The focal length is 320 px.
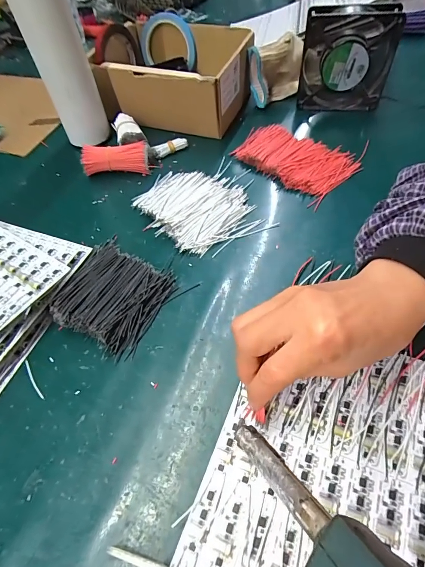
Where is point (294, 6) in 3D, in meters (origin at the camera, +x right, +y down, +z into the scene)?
(0.173, -0.587, 0.682)

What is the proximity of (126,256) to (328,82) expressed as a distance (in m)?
0.39

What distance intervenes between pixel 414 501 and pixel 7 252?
1.270 feet

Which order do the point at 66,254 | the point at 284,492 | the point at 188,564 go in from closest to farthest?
1. the point at 284,492
2. the point at 188,564
3. the point at 66,254

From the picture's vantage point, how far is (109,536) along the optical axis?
0.20 m

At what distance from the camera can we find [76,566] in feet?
0.65

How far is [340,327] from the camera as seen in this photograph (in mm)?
183

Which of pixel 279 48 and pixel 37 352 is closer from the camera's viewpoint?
pixel 37 352

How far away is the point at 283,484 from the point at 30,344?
24.6 cm

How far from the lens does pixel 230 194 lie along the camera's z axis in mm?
392

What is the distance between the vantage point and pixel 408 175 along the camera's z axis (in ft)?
1.02

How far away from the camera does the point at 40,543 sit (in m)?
0.21

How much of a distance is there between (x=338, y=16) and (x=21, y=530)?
2.008 feet

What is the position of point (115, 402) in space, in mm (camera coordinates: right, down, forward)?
(-78, 95, 258)

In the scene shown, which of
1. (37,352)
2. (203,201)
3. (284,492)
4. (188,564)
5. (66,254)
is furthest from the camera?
(203,201)

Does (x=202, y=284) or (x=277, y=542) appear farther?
(x=202, y=284)

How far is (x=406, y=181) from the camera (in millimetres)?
313

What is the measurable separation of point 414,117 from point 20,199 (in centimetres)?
55.9

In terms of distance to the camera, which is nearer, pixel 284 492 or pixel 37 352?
pixel 284 492

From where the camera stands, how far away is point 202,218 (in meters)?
0.36

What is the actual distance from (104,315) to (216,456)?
0.15 metres

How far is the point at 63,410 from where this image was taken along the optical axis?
0.26 m

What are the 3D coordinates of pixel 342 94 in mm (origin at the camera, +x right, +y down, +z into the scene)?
(195, -283, 483)
